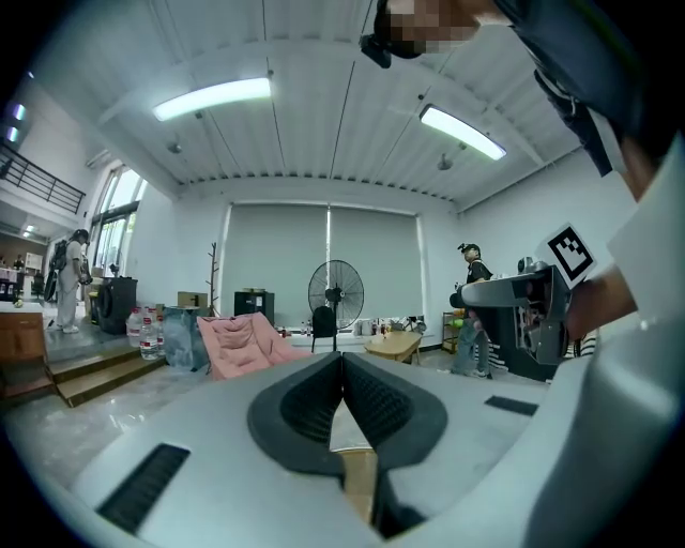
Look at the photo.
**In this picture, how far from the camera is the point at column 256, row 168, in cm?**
212.0 centimetres

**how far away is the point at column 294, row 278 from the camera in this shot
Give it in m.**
2.568 metres

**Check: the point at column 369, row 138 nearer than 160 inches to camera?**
yes

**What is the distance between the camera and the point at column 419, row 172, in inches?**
88.8 inches

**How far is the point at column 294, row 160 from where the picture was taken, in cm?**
204.7 centimetres

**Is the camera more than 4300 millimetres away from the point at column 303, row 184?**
no

